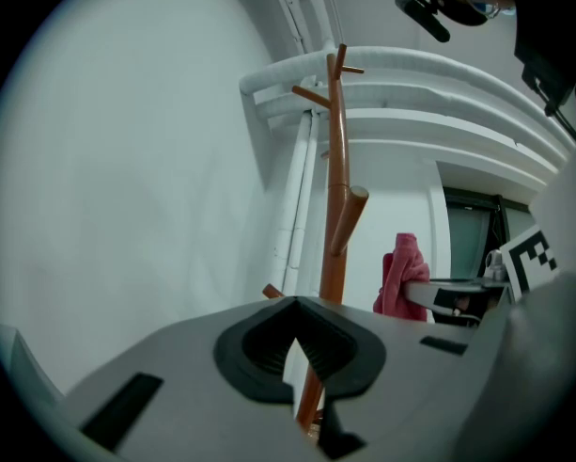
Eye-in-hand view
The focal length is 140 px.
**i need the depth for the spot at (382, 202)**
Roughly 25.5 inches from the viewpoint.

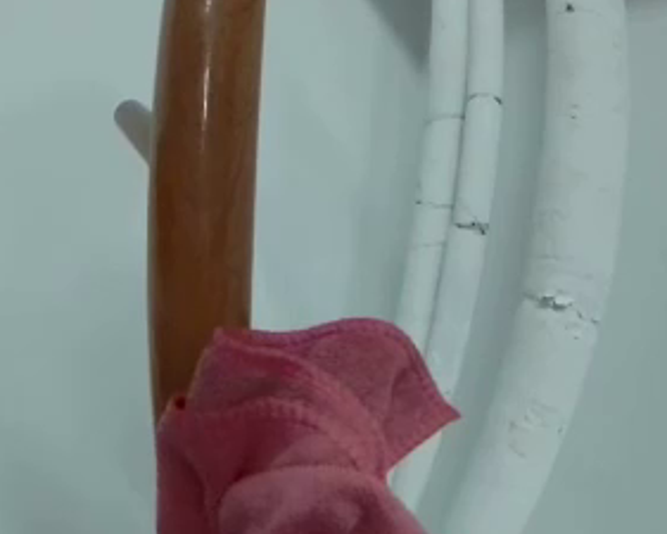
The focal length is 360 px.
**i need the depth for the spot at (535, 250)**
Roughly 13.2 inches from the viewpoint.

